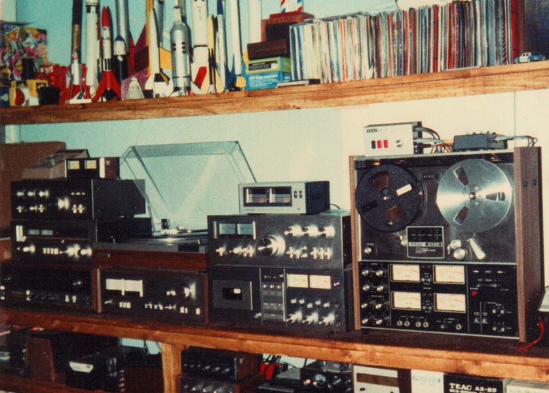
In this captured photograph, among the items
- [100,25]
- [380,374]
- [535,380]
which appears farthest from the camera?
[100,25]

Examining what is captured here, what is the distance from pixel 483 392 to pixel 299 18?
1.52 meters

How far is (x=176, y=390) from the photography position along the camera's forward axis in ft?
7.86

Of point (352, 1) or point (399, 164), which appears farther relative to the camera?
point (352, 1)

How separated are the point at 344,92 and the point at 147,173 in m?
1.04

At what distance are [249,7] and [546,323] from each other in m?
1.71

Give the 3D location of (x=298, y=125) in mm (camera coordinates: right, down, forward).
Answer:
(106, -314, 2674)

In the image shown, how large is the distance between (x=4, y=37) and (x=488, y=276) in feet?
9.32

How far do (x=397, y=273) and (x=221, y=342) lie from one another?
2.33ft

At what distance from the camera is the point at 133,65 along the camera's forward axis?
2984 millimetres

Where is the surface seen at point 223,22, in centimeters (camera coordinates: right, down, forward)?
(-23, -77, 270)

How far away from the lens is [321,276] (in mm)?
2098

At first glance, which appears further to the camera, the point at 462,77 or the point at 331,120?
the point at 331,120

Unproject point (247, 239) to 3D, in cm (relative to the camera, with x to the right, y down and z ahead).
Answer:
(-10, 16, 223)

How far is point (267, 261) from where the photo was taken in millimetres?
2188

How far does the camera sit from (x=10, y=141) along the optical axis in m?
3.43

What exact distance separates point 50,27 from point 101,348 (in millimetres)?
1750

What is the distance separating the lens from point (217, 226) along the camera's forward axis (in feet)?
7.50

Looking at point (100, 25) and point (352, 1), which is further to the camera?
point (100, 25)

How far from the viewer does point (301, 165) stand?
8.79ft

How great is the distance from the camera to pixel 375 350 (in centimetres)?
197

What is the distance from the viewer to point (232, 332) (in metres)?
2.22

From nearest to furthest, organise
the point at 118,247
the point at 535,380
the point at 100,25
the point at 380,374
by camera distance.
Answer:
the point at 535,380 → the point at 380,374 → the point at 118,247 → the point at 100,25
